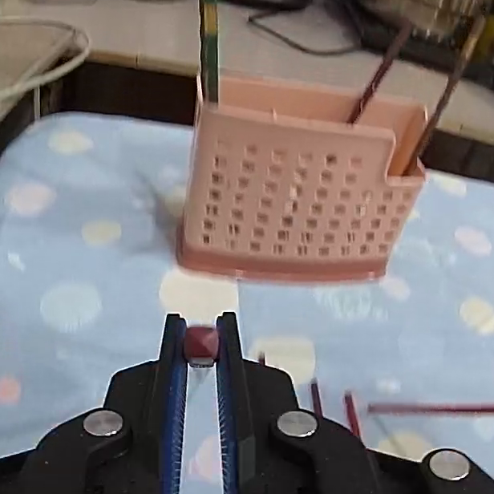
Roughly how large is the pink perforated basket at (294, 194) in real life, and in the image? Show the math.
Real span ≈ 15.9 cm
Edges: (291, 281), (318, 87)
Apparent span = √((318 − 291)² + (281 − 87)²) = 196 px
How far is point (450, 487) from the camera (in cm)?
5.4
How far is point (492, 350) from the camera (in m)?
0.36
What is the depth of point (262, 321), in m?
0.37
